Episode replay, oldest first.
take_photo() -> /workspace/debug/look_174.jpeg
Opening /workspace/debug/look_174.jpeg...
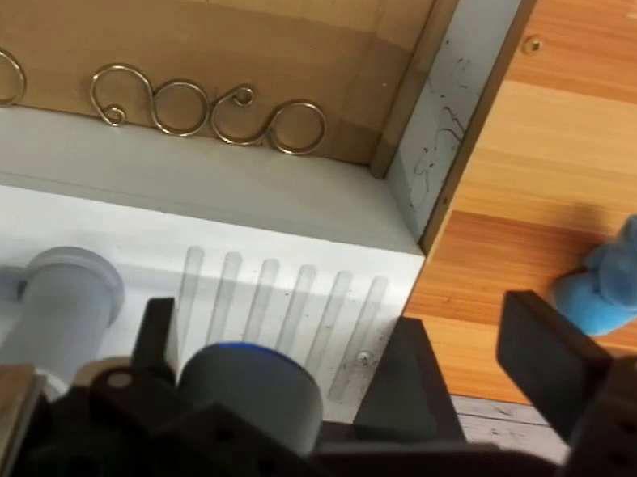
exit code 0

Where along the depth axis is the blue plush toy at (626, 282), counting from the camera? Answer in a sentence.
From where the picture was taken, the blue plush toy at (626, 282) is about 0.271 m away.
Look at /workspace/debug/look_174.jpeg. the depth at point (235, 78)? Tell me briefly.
From the lens, point (235, 78) is about 0.348 m away.
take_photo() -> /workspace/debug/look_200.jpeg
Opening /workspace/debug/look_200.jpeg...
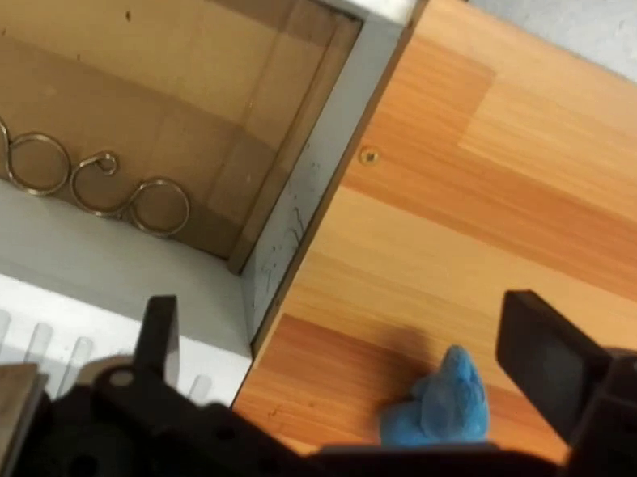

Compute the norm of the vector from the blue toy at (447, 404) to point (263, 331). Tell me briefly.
Straight-line distance, the blue toy at (447, 404) to point (263, 331): 0.085 m.
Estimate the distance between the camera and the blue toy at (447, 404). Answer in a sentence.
Looking through the camera, the blue toy at (447, 404) is about 0.247 m away.
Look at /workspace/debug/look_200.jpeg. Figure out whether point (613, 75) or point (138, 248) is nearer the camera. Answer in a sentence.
Of point (138, 248) and point (613, 75), the one in front from the camera's view is point (613, 75).
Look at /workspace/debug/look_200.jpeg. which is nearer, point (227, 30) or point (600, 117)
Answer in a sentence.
Between point (227, 30) and point (600, 117), the one closer to the camera is point (600, 117).
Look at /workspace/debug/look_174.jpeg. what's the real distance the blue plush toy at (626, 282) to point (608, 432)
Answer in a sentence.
The straight-line distance between the blue plush toy at (626, 282) and point (608, 432) is 0.197 m.
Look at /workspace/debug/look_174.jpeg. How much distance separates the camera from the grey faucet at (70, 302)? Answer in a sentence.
From the lens, the grey faucet at (70, 302) is about 0.255 m away.
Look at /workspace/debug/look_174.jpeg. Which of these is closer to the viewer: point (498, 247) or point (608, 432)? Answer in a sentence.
From the camera's viewpoint, the closer of point (498, 247) and point (608, 432) is point (608, 432).
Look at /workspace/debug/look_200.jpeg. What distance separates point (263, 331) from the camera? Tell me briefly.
Measured from the camera, point (263, 331) is 0.272 m away.
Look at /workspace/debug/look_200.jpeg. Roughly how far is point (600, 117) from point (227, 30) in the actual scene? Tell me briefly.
The Euclidean distance from point (600, 117) to point (227, 30) measures 0.178 m.
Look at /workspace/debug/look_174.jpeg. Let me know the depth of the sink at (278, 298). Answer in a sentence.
Measured from the camera, the sink at (278, 298) is 0.307 m away.
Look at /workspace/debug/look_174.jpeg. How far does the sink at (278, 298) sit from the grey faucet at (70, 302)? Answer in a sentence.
In the real scene, the grey faucet at (70, 302) and the sink at (278, 298) are separated by 0.104 m, point to point.
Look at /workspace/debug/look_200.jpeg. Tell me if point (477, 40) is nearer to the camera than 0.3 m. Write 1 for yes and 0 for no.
1
